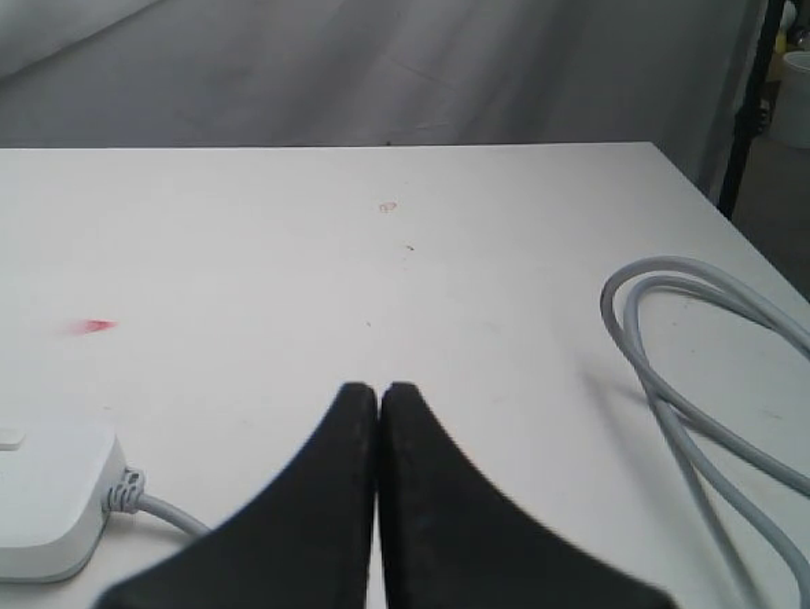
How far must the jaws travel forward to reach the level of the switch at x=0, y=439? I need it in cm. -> Looks like 17.1 centimetres.
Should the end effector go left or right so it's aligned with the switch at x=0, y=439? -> Pretty sure it's left.
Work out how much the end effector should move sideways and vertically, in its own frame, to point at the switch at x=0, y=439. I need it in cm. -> Move the gripper 17.0 centimetres left and 10.6 centimetres down.
